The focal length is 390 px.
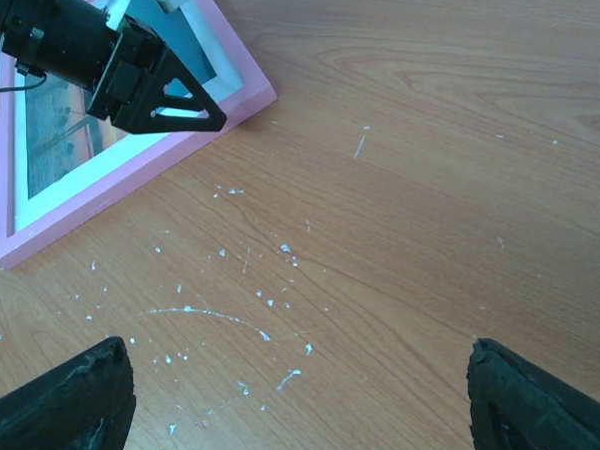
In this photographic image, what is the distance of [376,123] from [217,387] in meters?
0.241

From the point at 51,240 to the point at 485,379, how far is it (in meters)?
0.432

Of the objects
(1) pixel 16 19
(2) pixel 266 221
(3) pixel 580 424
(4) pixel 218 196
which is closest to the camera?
(3) pixel 580 424

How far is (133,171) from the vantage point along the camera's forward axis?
0.380m

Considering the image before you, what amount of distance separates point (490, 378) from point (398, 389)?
0.552 ft

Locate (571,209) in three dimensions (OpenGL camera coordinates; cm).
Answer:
(17.4, 1.0, -25.1)

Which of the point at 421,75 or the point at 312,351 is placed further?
the point at 421,75

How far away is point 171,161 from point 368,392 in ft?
0.915

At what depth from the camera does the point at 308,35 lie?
41.4cm

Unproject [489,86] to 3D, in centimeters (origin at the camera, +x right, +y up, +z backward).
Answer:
(15.1, 11.0, -31.2)

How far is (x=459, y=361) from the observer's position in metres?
0.234

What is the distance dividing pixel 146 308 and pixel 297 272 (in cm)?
13.5

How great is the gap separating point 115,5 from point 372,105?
8.29 inches

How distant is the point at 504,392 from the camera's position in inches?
3.10

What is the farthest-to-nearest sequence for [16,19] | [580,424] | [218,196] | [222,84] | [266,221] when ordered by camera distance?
1. [222,84]
2. [218,196]
3. [266,221]
4. [16,19]
5. [580,424]

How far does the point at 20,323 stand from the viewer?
368mm

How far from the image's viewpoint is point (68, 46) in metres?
0.251

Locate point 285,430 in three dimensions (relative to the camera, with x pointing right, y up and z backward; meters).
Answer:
(-0.009, -0.130, -0.249)

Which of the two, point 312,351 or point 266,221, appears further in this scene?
point 266,221

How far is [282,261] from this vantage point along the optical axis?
0.996ft

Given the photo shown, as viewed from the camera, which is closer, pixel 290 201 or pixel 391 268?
pixel 391 268

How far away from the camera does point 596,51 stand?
0.966ft

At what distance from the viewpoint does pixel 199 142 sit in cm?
38.5
